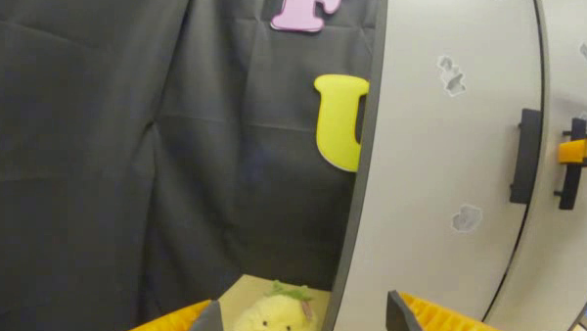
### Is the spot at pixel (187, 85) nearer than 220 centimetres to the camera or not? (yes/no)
yes

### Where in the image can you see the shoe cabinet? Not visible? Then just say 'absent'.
(459, 142)

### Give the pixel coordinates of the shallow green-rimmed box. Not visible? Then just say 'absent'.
absent

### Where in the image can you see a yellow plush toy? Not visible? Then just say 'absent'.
(275, 326)

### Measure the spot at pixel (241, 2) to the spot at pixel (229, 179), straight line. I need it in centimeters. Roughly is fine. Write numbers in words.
seventy-two centimetres

